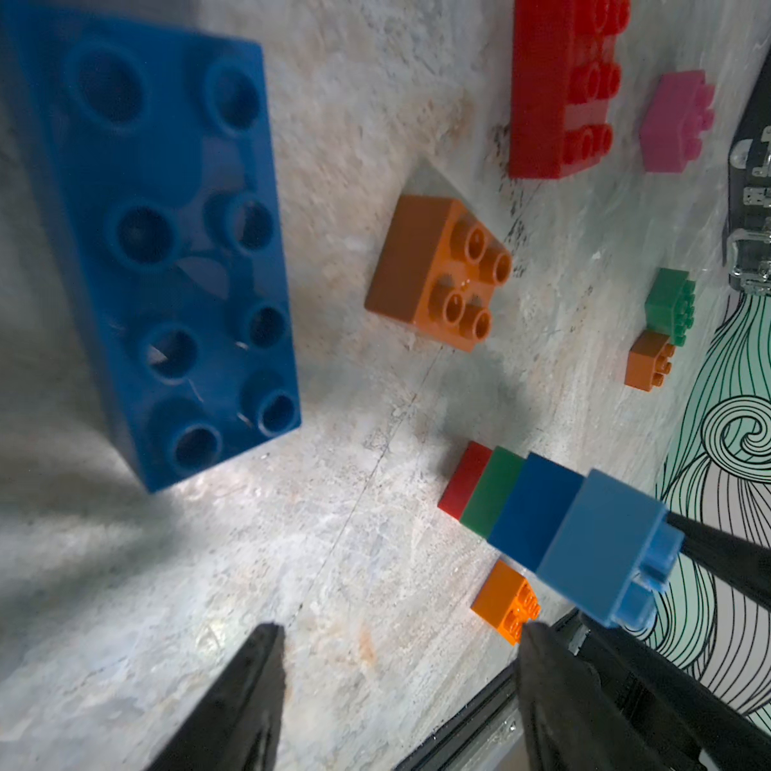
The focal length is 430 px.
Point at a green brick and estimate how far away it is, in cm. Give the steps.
Position in the image: (496, 483)
Edges: (472, 531), (511, 453)
Span in pixels = sqrt((511 - 472)^2 + (531 - 453)^2) = 87 px
Real span: about 3.2 cm
Distance = focal length * real span / span in pixels = 430 * 3.2 / 87 = 15.8 cm
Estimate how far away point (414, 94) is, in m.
0.115
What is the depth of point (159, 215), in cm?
6.0
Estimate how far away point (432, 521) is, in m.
0.193
